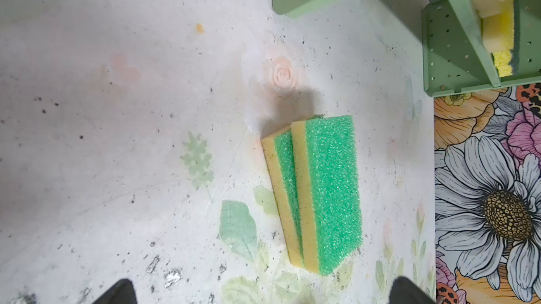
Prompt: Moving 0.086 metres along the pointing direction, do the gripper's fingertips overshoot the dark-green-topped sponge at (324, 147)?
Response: no

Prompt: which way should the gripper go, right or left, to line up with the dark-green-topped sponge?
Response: right

